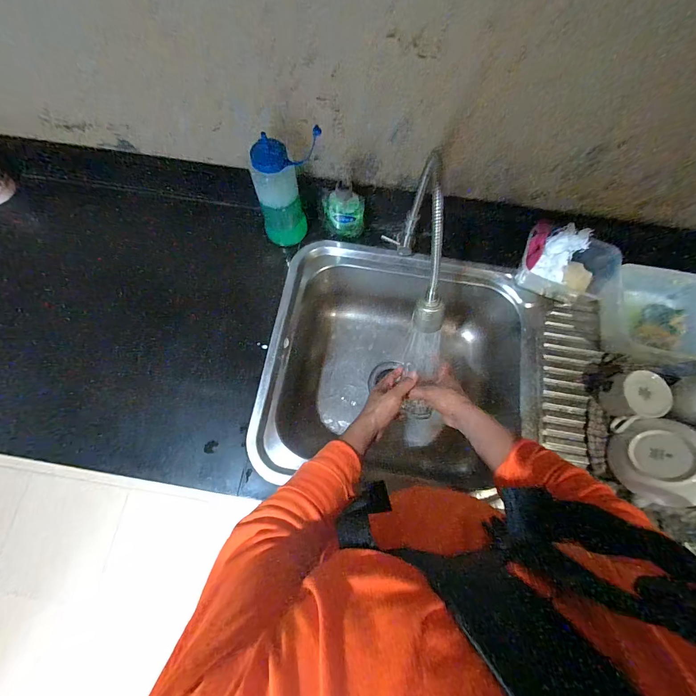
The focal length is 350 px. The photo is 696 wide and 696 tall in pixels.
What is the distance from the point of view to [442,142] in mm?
576

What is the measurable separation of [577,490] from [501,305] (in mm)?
441

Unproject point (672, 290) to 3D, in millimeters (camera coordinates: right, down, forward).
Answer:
(636, -112, 680)

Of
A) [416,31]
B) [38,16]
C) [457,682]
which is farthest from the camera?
[38,16]

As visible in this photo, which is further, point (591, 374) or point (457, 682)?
point (591, 374)

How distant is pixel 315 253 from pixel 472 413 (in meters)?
0.43

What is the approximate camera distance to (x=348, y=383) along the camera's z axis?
85.7 cm

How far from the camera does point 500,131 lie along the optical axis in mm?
553

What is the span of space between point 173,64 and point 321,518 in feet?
2.35

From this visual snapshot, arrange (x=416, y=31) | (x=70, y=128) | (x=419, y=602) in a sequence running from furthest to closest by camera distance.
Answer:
(x=70, y=128)
(x=416, y=31)
(x=419, y=602)

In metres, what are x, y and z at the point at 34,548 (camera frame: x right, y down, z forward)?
(-1.371, 0.878, 1.514)

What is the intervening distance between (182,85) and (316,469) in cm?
65.4

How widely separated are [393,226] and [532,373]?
41.3 centimetres

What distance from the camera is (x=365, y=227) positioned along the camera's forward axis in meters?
0.76

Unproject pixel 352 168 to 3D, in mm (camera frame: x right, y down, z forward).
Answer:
(9, -336, 648)

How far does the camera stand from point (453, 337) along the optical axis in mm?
903

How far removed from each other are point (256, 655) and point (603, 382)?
27.90 inches

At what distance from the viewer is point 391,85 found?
1.667 ft

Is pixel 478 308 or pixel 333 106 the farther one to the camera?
pixel 478 308

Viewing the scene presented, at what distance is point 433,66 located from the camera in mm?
469

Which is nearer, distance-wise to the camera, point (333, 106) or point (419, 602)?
point (419, 602)

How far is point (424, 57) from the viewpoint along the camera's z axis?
463mm

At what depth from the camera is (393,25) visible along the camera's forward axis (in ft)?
1.44
